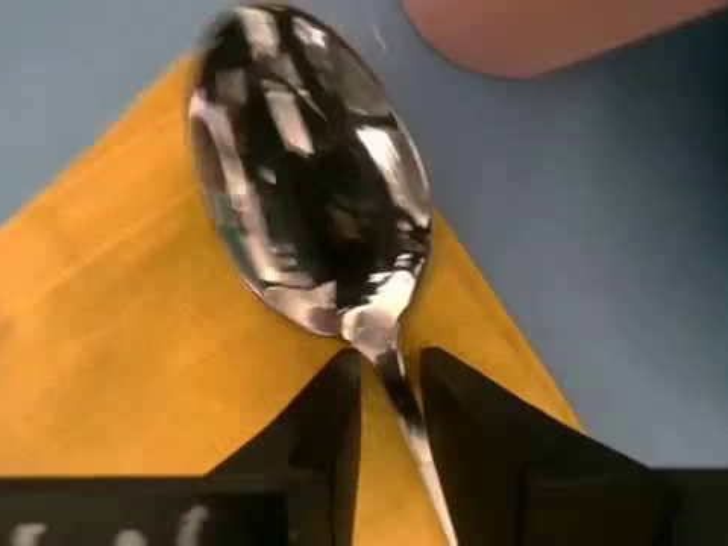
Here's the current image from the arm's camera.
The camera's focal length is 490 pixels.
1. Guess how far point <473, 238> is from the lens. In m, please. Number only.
0.109
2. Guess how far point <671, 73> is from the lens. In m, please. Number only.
0.109
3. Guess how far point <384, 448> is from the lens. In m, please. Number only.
0.111
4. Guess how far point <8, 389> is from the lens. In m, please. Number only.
0.101
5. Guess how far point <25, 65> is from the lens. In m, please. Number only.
0.096
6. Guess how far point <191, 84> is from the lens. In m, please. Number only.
0.095
